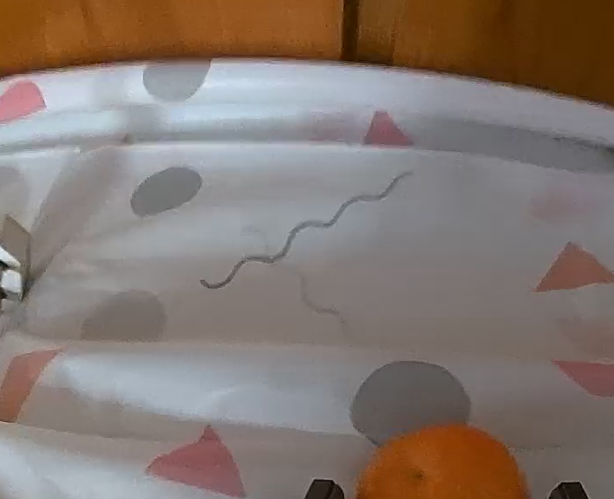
Find the depth of point (535, 421).
Approx. 12.3 centimeters

Find the depth of point (119, 126).
Approx. 23.7 centimeters

Find the depth of point (192, 173).
Approx. 21.8 centimeters

Find the depth of point (42, 491).
Approx. 12.3 centimeters

Find the depth of point (427, 370).
Approx. 13.2 centimeters

Find the depth of point (572, 163).
Approx. 21.3 centimeters

